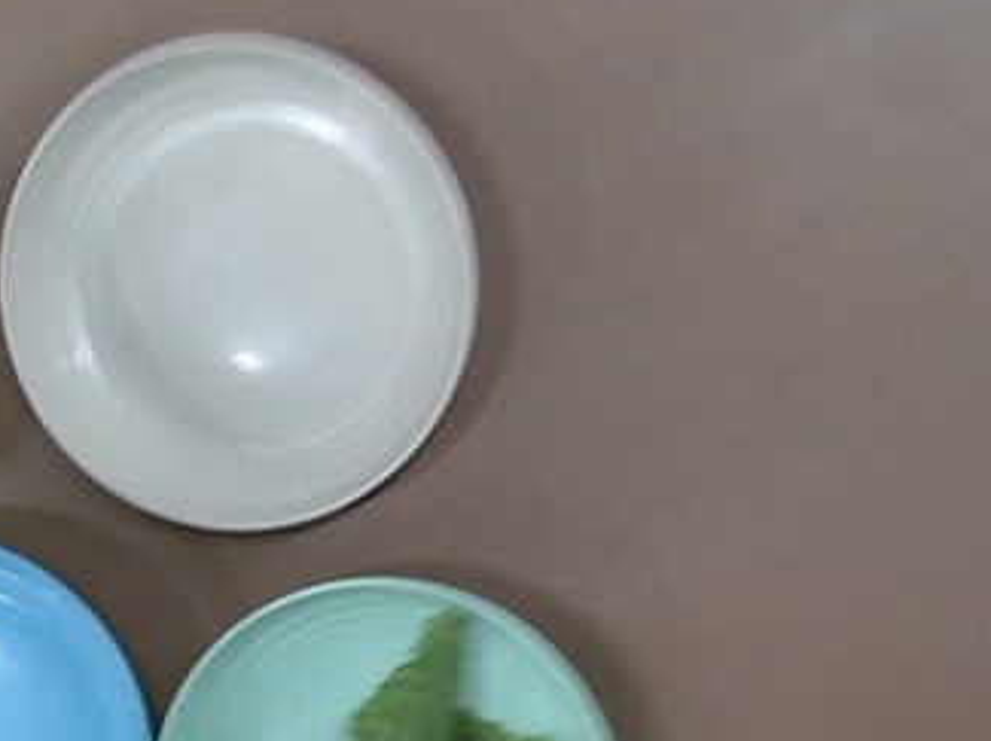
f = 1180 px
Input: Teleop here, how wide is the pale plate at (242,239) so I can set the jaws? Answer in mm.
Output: 193 mm
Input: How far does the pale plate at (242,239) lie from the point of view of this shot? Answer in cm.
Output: 48.1 cm
